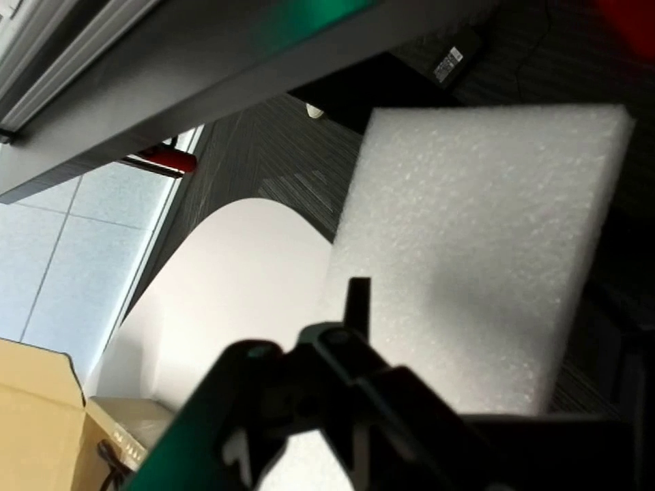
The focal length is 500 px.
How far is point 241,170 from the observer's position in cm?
213.4

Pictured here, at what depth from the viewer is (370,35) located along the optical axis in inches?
4.65

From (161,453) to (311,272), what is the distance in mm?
177

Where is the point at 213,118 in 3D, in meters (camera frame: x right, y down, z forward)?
(-0.042, -0.047, 0.191)

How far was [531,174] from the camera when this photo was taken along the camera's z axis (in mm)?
152

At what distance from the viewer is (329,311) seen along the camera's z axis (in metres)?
0.221

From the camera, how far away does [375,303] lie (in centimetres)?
19.9

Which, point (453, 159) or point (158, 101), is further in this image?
point (158, 101)

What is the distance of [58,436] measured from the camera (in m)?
0.369

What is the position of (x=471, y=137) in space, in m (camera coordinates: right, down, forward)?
(0.050, -0.038, 0.171)

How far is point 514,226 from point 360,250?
7.2 centimetres

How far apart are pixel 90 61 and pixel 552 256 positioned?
0.267 m

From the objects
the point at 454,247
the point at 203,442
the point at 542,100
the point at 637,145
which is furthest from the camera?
the point at 542,100

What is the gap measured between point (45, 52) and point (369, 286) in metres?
0.250

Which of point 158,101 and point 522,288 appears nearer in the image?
point 522,288

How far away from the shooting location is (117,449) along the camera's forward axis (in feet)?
1.030

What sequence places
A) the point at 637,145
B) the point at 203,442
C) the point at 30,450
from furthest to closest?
the point at 637,145 → the point at 30,450 → the point at 203,442

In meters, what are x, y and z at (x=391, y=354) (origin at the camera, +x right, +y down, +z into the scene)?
(0.024, 0.041, 0.187)

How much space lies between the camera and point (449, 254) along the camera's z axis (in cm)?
17.2

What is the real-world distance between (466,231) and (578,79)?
3.268ft

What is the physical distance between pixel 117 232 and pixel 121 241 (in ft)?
0.169

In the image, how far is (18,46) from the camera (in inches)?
11.27

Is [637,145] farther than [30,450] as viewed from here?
Yes
